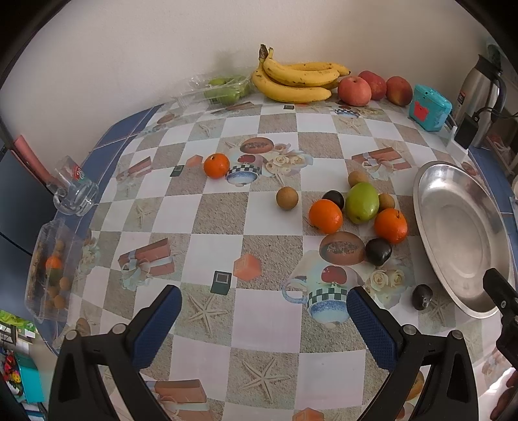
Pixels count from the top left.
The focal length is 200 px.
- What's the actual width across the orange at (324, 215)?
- Roughly 3.6 centimetres
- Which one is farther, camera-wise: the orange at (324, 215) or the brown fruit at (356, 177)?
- The brown fruit
